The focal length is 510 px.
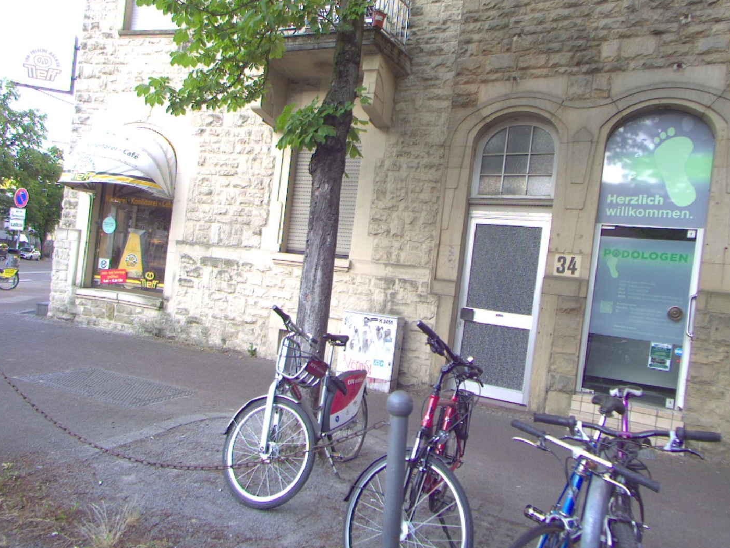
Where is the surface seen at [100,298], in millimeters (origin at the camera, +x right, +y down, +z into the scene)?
(-4673, 423, 8909)

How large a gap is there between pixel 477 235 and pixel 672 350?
8.62 ft

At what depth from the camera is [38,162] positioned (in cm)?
4855

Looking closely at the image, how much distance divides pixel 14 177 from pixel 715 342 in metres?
53.8

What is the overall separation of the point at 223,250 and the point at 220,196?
873 mm

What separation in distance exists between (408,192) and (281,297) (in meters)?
2.44

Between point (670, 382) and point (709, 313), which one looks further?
point (670, 382)

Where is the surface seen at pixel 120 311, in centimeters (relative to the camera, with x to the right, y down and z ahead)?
(-428, 63, 883)

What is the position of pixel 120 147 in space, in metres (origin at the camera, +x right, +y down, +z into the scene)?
(-3.87, -1.91, 8.09)

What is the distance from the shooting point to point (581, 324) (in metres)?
6.16

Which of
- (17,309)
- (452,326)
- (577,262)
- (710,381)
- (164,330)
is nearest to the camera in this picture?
(710,381)

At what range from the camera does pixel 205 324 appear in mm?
8394

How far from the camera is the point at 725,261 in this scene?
18.6ft

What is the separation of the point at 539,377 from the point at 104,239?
26.3 ft

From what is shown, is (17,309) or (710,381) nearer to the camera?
(710,381)

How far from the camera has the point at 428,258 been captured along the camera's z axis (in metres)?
7.13

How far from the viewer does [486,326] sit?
6943 millimetres

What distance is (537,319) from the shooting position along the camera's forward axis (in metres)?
6.65

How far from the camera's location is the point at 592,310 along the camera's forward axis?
637 cm

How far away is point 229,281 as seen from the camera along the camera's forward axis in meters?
8.27

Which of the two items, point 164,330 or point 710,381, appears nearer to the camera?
point 710,381

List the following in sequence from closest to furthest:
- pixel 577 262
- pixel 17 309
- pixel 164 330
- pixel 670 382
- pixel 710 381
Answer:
pixel 710 381 → pixel 577 262 → pixel 670 382 → pixel 164 330 → pixel 17 309

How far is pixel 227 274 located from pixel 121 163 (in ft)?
7.50
